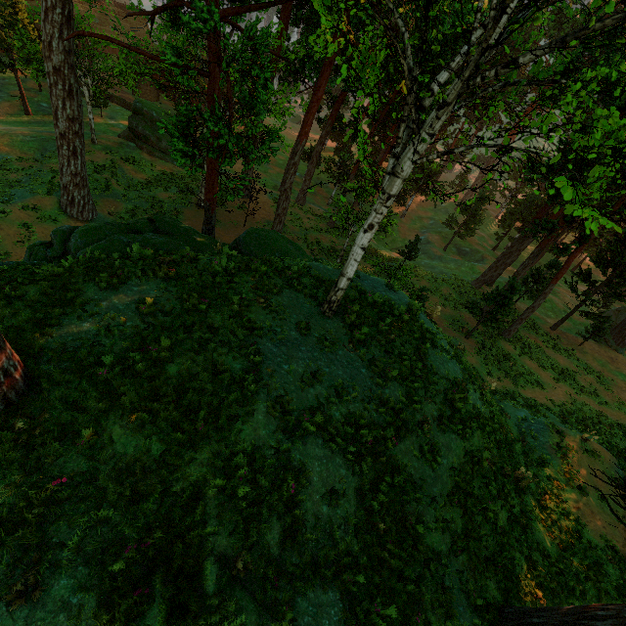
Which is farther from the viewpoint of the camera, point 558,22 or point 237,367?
point 558,22

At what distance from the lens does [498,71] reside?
5.79 m

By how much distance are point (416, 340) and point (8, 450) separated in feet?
36.6

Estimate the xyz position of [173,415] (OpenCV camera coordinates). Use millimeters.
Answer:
(-2860, 2097, 6422)

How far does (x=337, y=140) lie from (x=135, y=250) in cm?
5540

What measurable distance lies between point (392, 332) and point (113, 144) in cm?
3585

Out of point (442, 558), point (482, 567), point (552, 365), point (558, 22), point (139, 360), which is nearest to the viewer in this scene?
point (139, 360)

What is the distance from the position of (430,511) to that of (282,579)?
4889 mm

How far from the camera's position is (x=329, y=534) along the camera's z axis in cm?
718

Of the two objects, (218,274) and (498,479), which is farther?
(498,479)

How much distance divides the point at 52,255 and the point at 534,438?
24.2m

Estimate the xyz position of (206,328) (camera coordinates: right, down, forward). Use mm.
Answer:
(-2856, 408, 8422)

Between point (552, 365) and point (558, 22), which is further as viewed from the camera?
point (558, 22)

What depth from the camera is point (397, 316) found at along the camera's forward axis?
39.8 ft

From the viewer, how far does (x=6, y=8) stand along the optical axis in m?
28.4

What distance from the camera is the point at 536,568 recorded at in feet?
35.0

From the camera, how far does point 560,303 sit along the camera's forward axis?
126ft

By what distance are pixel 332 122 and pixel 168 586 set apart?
36.7 metres

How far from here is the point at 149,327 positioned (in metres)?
7.84

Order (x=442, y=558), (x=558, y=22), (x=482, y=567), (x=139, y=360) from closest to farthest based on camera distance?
1. (x=139, y=360)
2. (x=442, y=558)
3. (x=482, y=567)
4. (x=558, y=22)

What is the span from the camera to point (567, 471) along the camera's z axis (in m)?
15.6

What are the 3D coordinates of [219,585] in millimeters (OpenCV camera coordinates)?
(-1646, 4800, 5516)

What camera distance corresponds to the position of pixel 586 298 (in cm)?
2805
